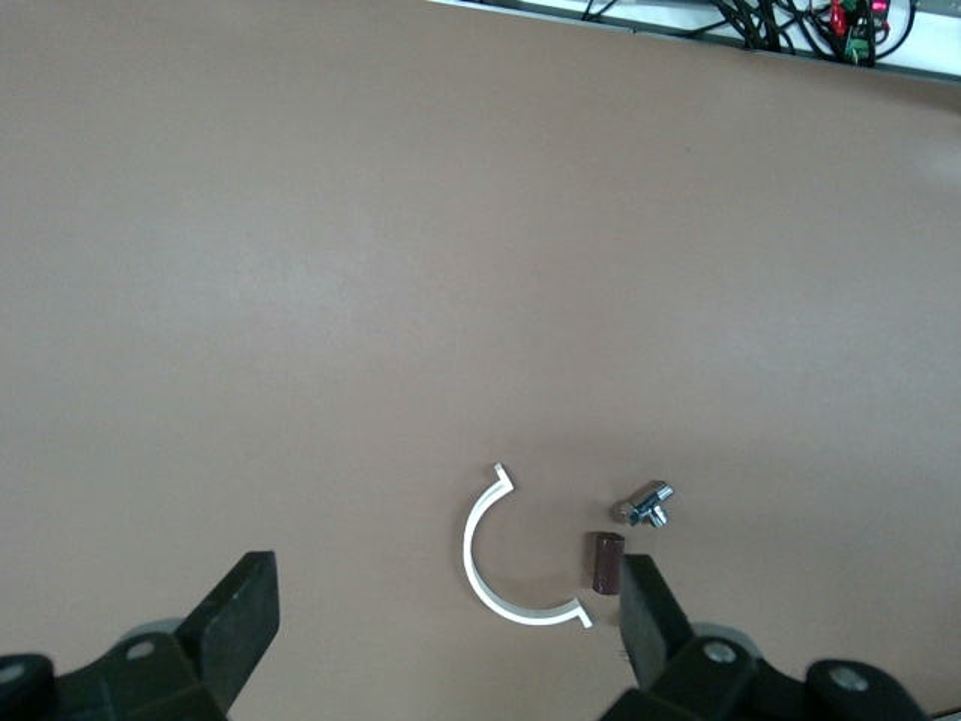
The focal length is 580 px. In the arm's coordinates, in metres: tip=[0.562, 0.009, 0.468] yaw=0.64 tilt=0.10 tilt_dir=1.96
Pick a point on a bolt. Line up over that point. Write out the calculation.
Bolt: at (846, 676)
Going straight down, the gripper lands at: (466, 429)
Gap right in the picture ≈ 0.069 m
Gap up in the picture ≈ 0.009 m, ignoring height (the point only appears below the landing spot because of the viewpoint)
Picture right, in the arm's axes = (cos(yaw), sin(yaw)) = (cos(0.64), sin(0.64)) = (0.802, 0.597)
Picture up, in the arm's axes = (-sin(yaw), cos(yaw)) = (-0.597, 0.802)
Move = gap right * picture right + gap up * picture up = 0.069 * (0.802, 0.597) + 0.009 * (-0.597, 0.802) = (0.050, 0.048) m
Goal = tip + move = (0.562, 0.009) + (0.050, 0.048) = (0.612, 0.057) m
Distance to move = sqrt(0.050^2 + 0.048^2) = 0.069 m
Lined up already (within 0.02 m)? 0.069 >= 0.02, so no
